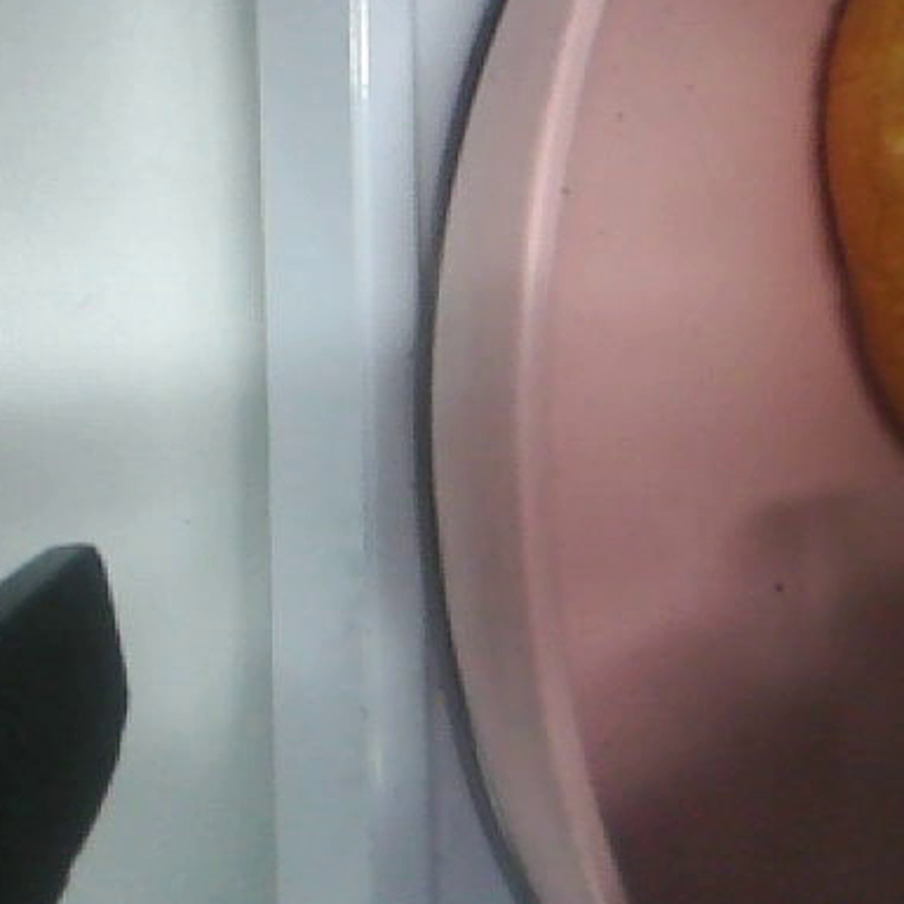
Input: How far are the pincers' tips from the plate near x=689, y=517 in centimetres? Use a full sentence.
Output: The plate near x=689, y=517 lies roughly 4.5 cm from the fingertips.
